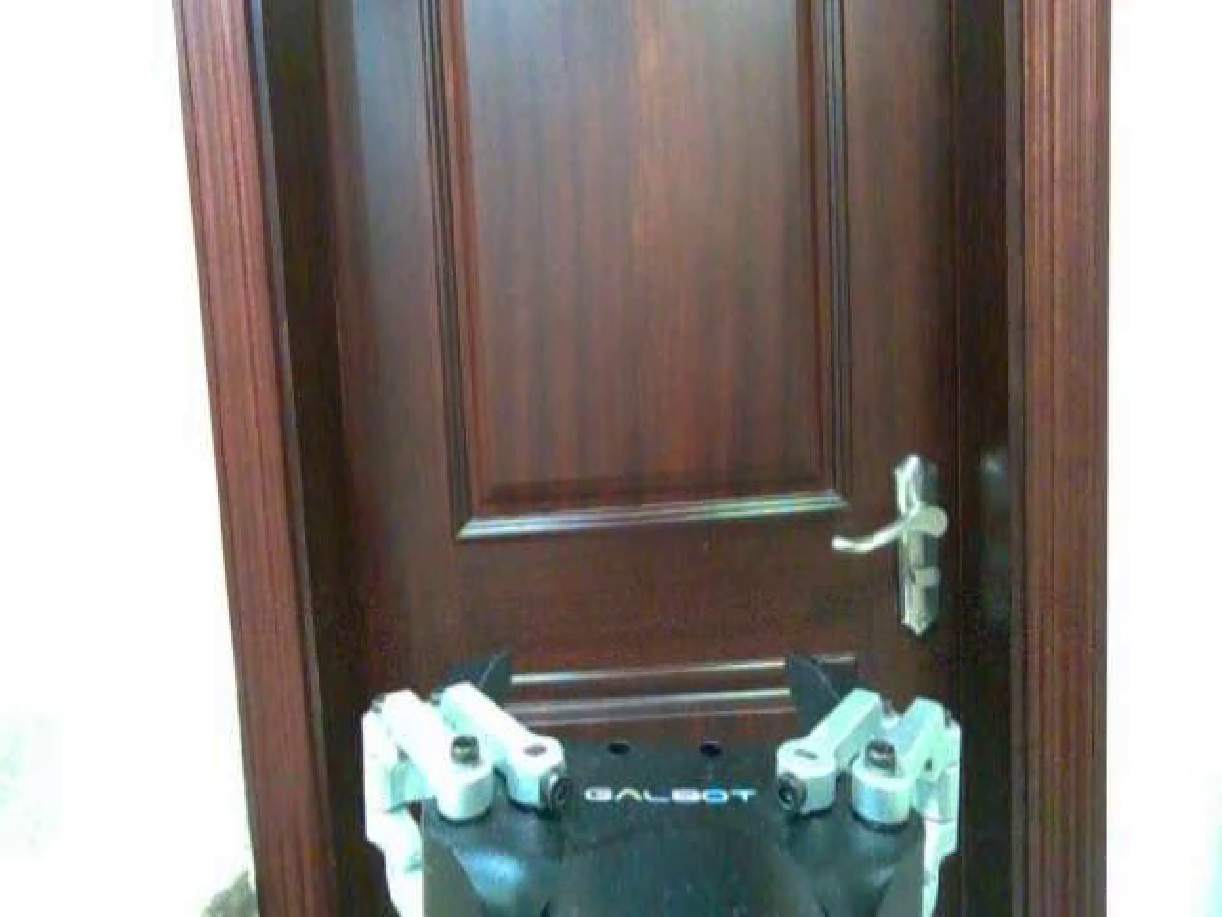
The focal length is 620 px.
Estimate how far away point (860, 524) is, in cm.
67.8
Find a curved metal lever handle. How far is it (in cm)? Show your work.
Pixel: (927, 520)
Edges: (832, 543), (946, 517)
Apparent span = sqrt((946 - 832)**2 + (543 - 517)**2) = 117 px
Actual span ~ 11.6 cm
Depth = focal length * actual span / apparent span = 620 * 11.6 / 117 = 61.5 cm
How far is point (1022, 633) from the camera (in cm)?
57.8
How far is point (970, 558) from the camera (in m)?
0.644
